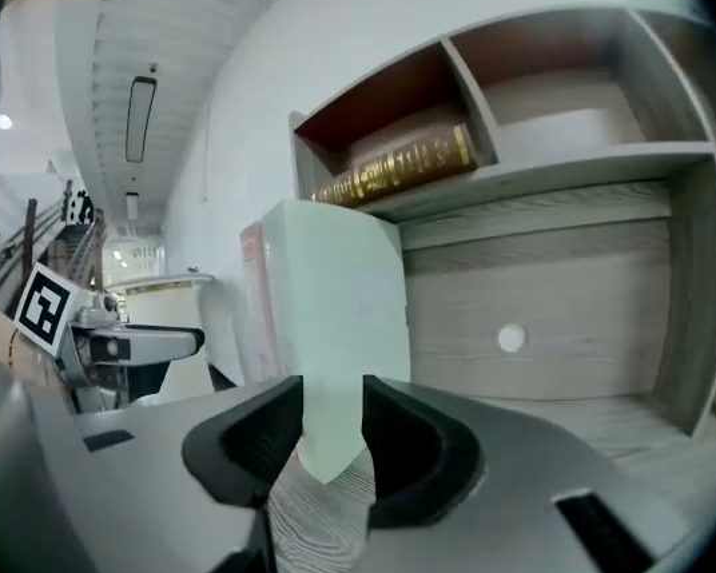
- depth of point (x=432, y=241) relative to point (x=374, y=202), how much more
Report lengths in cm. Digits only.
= 8.9
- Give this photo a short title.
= Gripper at a wooden bookshelf
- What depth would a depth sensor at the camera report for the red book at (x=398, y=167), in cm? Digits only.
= 20.6
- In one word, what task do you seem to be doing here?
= Shelving
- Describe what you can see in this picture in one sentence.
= A black-fingered gripper is at a pale green, book-like object beside a wooden shelf unit holding a thick brown book with gold lettering, with a robot arm bearing a black-and-white marker in the background on the left.
